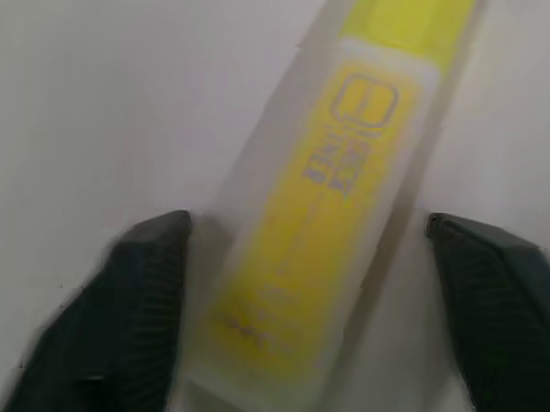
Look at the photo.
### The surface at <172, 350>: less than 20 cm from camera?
Yes

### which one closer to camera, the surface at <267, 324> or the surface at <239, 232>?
surface at <267, 324>

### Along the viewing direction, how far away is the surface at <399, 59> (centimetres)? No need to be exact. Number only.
10

